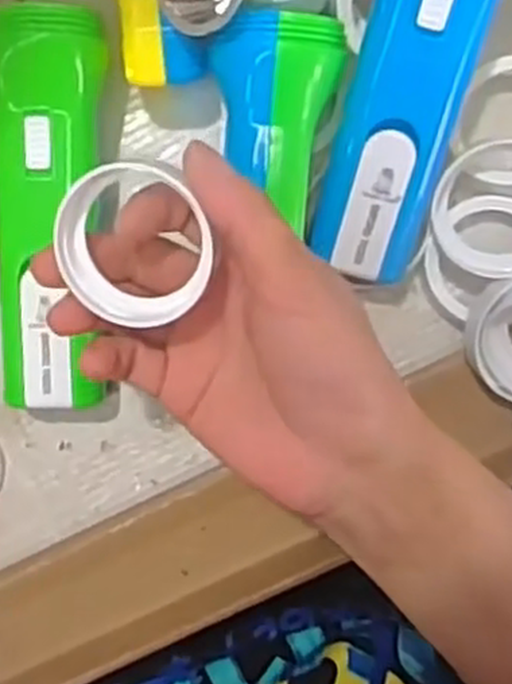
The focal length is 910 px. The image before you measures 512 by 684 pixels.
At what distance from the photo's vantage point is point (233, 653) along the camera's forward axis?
419 mm

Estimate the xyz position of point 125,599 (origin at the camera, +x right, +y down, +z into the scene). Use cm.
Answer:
(-5.8, 11.4, 39.9)

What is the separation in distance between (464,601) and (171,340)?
13.7 centimetres

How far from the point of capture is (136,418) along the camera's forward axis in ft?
1.311

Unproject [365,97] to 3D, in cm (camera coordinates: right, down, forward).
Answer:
(4.0, -9.0, 34.4)

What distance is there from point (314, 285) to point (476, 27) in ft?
0.386

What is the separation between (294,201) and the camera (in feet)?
1.143

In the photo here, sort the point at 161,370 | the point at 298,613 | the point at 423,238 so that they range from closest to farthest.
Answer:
the point at 161,370 → the point at 423,238 → the point at 298,613

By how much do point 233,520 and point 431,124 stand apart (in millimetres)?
181

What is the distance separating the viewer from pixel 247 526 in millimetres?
392

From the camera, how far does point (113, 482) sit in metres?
0.401

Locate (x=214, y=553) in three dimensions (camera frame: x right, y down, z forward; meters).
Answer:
(-0.018, 0.092, 0.394)

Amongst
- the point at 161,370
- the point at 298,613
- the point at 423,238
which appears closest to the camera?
the point at 161,370

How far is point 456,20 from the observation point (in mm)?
325

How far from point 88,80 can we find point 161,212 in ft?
0.276

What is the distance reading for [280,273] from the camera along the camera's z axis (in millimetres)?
284

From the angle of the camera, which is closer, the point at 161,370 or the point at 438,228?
the point at 161,370

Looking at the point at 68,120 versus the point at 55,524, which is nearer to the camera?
the point at 68,120

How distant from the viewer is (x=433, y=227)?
375 mm

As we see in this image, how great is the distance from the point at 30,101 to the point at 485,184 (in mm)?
185

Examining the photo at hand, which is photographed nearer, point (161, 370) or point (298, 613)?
point (161, 370)

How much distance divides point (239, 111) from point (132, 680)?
26.6 centimetres

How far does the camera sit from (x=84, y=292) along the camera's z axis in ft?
1.005
